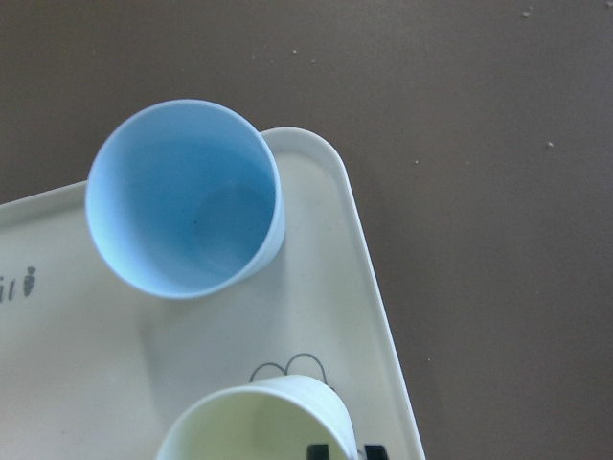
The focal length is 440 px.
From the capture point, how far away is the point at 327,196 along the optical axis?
24.7 cm

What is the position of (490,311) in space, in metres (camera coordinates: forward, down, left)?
(0.232, 0.044, -0.096)

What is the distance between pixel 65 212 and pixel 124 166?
0.348 ft

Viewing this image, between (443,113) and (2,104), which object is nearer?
(443,113)

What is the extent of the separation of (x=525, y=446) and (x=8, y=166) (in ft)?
1.096

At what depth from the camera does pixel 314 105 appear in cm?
25.8

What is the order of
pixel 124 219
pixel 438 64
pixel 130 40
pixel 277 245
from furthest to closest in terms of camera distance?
pixel 130 40, pixel 438 64, pixel 277 245, pixel 124 219

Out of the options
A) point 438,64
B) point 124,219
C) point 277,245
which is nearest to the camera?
point 124,219

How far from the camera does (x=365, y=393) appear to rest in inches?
9.13

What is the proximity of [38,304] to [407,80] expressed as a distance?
0.822ft

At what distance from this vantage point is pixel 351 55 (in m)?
0.260

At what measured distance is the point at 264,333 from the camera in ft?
0.795

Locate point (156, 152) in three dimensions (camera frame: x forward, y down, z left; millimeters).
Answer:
(195, -33, 67)

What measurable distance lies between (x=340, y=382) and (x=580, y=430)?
121 mm

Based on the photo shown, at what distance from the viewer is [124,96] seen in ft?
0.893

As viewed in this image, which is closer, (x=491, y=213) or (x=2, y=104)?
(x=491, y=213)

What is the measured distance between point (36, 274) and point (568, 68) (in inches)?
12.85

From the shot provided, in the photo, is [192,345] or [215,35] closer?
[192,345]

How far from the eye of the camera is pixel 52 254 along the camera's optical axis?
0.859ft

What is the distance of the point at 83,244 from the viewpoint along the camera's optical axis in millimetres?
260

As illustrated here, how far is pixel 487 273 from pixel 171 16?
0.242 m

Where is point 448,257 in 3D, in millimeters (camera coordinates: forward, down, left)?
(238, 15, -76)

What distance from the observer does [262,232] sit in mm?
246
